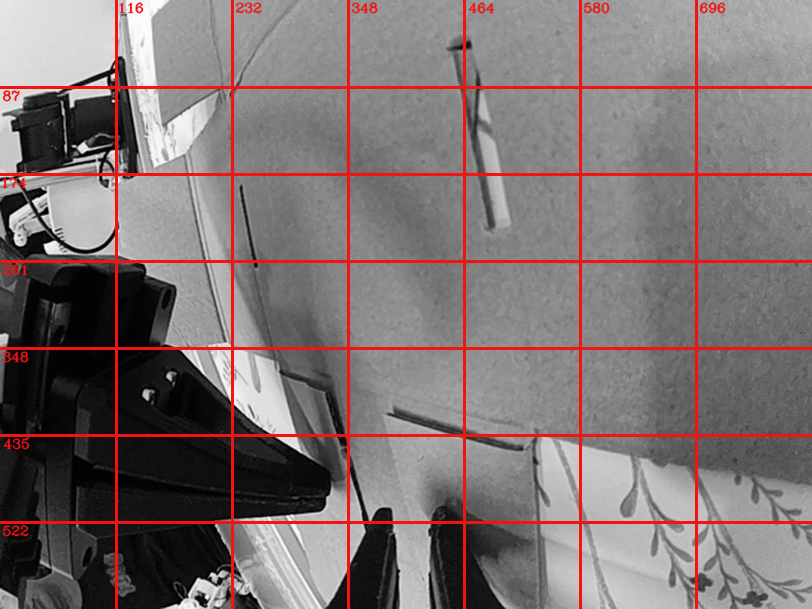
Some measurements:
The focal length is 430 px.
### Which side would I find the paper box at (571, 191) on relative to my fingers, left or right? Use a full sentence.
To reach the paper box at (571, 191), the hand has to go right.

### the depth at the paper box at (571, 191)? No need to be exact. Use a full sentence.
The camera sees the paper box at (571, 191) at a depth of 0.06 m.

